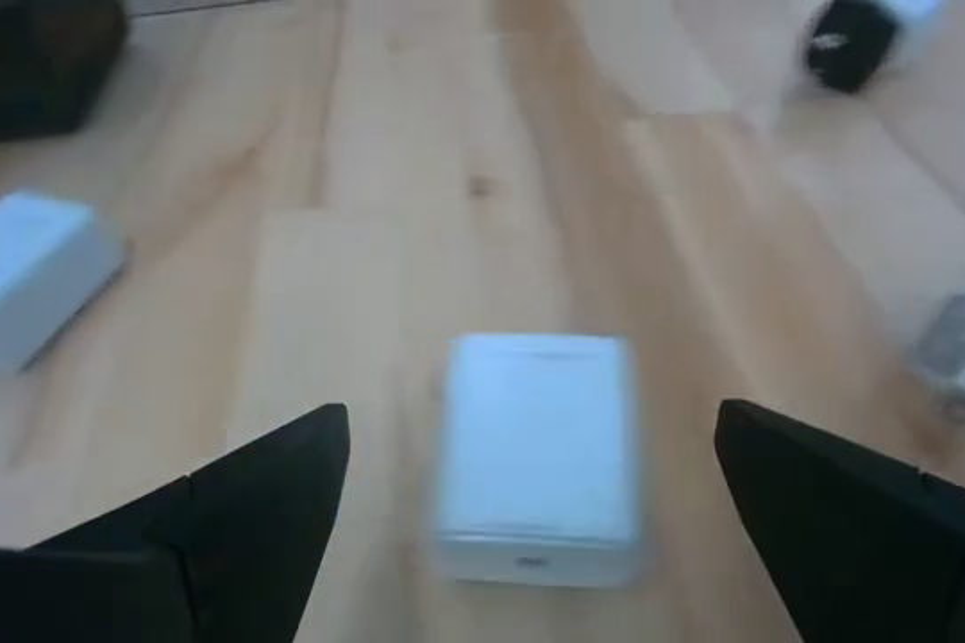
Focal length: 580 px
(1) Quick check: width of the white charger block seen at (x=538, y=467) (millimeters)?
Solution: Around 36 mm
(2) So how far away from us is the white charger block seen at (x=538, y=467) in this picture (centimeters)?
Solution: Around 10.4 cm
